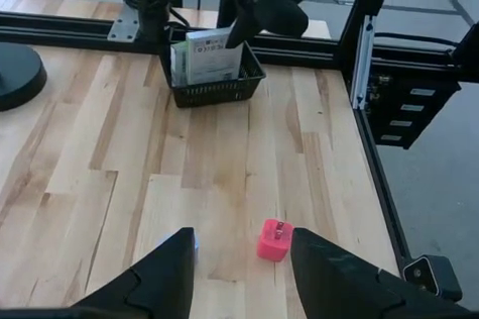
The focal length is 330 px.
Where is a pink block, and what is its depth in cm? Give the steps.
Position in the image: (274, 240)
Edge pixels: (269, 260), (280, 221)
Apparent span = √((280 - 269)² + (260 - 221)²) = 41 px
Real span ≈ 4.7 cm
Depth = focal length · real span / apparent span = 330 · 4.7 / 41 = 37.8 cm
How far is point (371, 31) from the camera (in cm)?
56.5
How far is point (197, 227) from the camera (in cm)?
40.2
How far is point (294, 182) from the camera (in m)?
0.453
